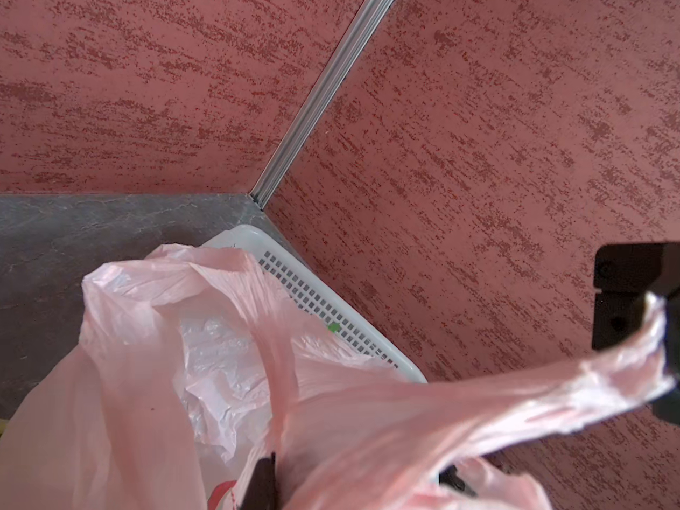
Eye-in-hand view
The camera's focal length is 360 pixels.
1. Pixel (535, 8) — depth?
0.625 m
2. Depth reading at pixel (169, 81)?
0.485 m
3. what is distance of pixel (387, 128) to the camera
0.742 m
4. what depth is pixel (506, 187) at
0.669 m
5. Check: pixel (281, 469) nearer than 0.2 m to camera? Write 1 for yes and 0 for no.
1
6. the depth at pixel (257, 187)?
0.856 m
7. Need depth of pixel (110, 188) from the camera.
0.533 m
